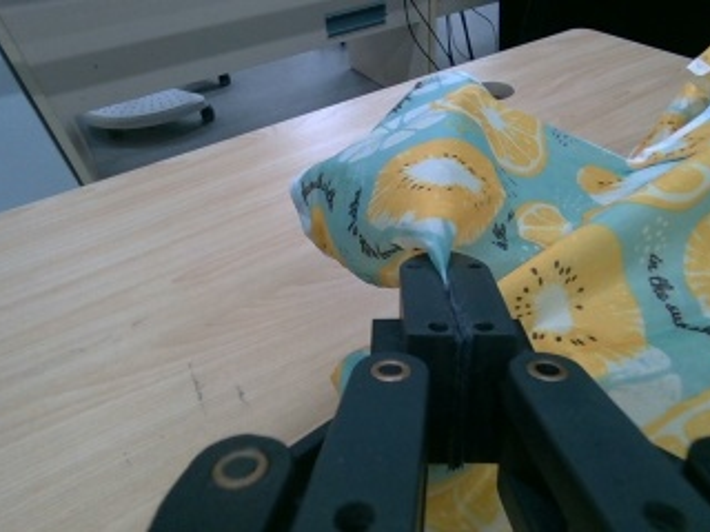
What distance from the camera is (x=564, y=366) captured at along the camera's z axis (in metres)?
0.07

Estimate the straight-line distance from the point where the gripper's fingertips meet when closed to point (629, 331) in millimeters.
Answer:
62

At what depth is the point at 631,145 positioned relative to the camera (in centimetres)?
42.8

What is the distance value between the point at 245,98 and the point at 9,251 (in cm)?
169.6

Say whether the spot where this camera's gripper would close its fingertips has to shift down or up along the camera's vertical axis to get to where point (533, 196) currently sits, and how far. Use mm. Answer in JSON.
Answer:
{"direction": "up", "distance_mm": 32}

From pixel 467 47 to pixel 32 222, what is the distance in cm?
179.2

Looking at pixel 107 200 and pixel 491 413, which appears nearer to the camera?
pixel 491 413

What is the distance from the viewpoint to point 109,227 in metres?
0.41

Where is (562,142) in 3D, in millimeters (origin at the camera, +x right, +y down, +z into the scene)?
(81, -48, 181)

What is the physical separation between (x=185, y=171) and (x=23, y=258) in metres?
0.15

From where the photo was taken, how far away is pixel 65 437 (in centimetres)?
27.1

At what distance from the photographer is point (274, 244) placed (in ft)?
1.23

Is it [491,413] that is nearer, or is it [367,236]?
[491,413]

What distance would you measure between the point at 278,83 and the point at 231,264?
1.87 metres

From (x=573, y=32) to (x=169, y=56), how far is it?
1.04m

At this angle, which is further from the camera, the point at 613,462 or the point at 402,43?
the point at 402,43

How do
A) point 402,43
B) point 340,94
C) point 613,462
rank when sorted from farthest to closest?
point 340,94, point 402,43, point 613,462

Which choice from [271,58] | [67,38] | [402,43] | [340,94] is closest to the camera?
[67,38]

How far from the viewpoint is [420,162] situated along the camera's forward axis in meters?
0.14

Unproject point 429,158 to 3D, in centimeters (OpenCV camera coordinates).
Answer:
(2.2, -3.1, 14.0)

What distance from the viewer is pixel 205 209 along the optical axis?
0.42 metres

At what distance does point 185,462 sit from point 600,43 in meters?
0.68

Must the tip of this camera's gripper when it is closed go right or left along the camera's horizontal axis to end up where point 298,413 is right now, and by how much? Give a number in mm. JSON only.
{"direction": "left", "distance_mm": 48}

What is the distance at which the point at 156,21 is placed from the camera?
123.5cm

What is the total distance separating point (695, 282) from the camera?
0.14m

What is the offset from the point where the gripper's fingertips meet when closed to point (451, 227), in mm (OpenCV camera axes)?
(6, -17, 7)

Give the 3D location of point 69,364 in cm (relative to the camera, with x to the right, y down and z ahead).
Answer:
(-17.5, 6.1, 30.9)
